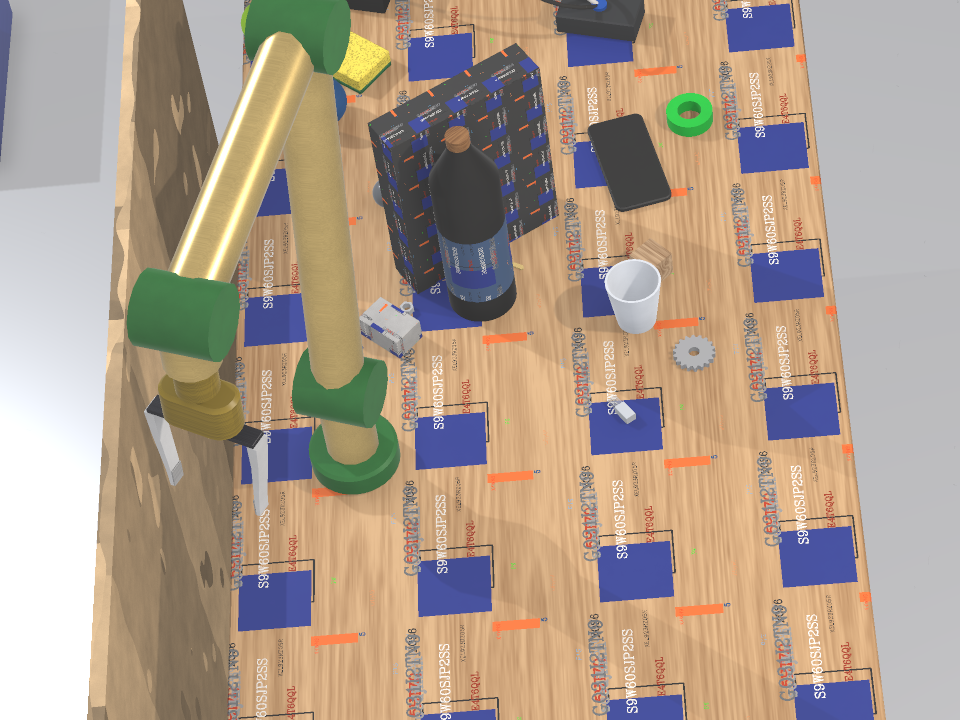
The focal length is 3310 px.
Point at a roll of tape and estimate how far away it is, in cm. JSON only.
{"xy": [689, 105], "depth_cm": 442.6}
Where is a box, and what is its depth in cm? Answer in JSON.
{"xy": [493, 128], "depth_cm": 414.8}
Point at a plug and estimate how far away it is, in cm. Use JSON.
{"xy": [622, 409], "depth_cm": 412.4}
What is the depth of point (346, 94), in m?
4.52
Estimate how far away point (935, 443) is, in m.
4.83
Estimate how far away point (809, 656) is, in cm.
388.7
